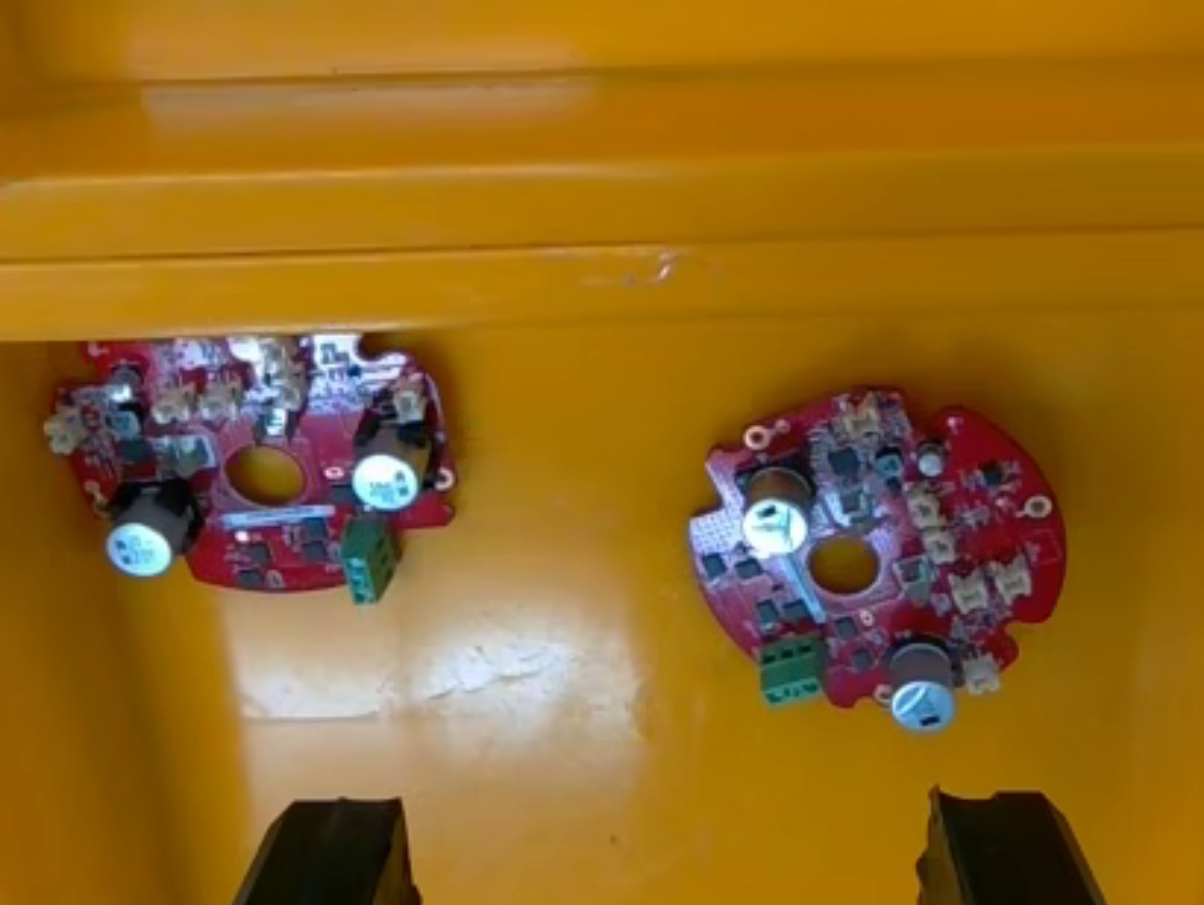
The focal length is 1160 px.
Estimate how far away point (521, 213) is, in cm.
20.0
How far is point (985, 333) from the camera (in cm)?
27.6
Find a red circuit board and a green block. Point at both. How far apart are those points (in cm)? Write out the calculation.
Red circuit board: at (982, 536), depth ≈ 28.0 cm
Green block: at (785, 674), depth ≈ 29.4 cm
Offset in the image plane ≈ 6.0 cm
Depth offset = 29.4 − 28.0 = 1.4 cm
Straight-line distance = √(offset in the image plane² + depth offset²) = √(6.0² + 1.4²) = 6.2 cm
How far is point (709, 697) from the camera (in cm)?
31.1
